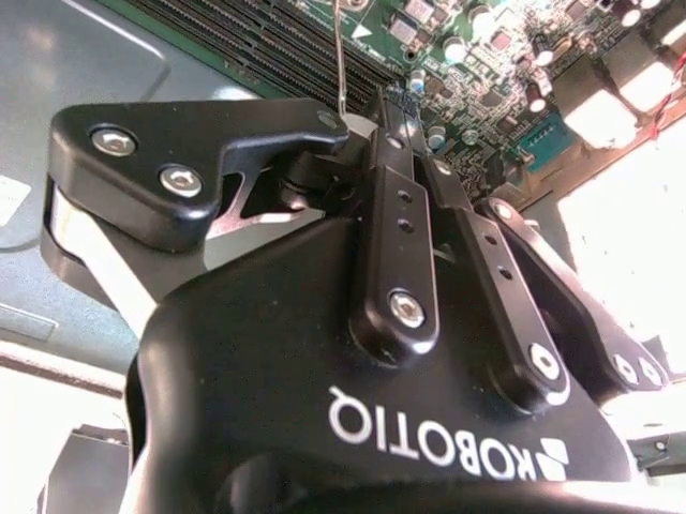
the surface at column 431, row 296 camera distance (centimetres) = 6.9
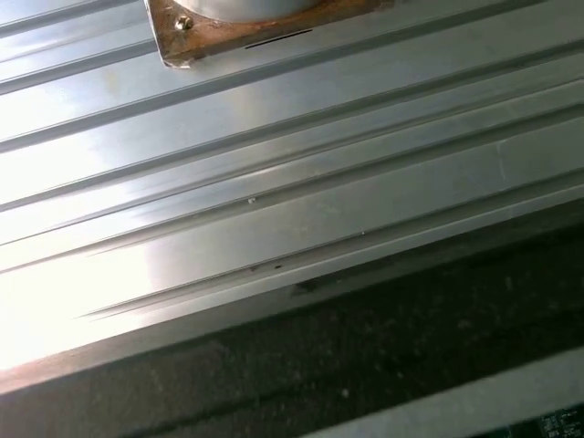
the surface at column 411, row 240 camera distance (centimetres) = 22.0
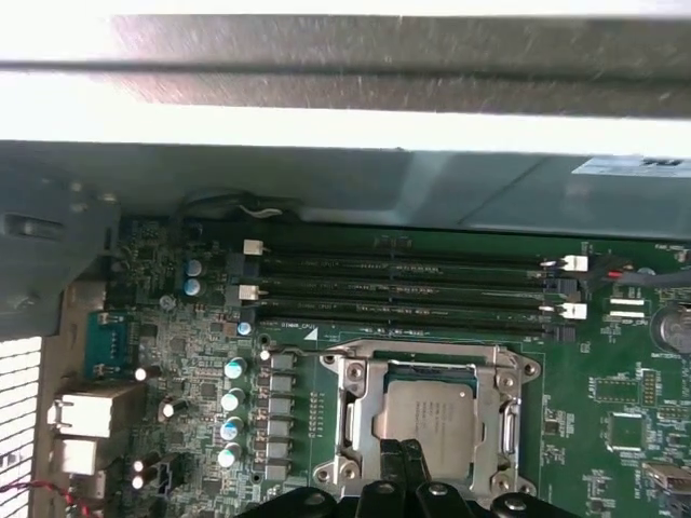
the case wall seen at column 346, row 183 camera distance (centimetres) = 15.3
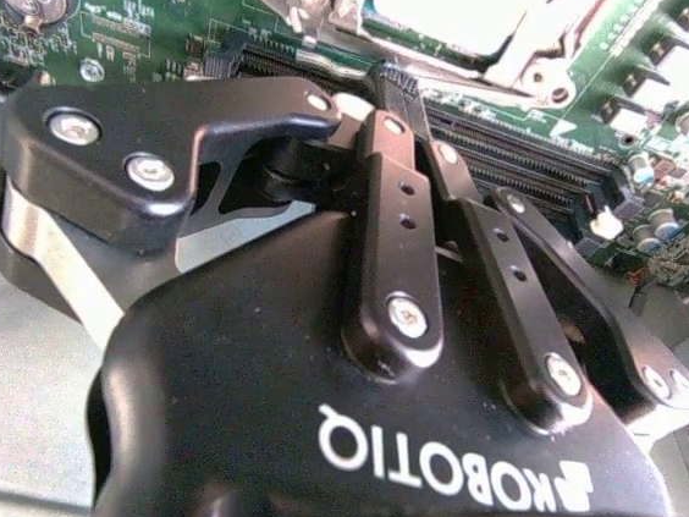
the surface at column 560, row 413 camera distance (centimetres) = 6.4
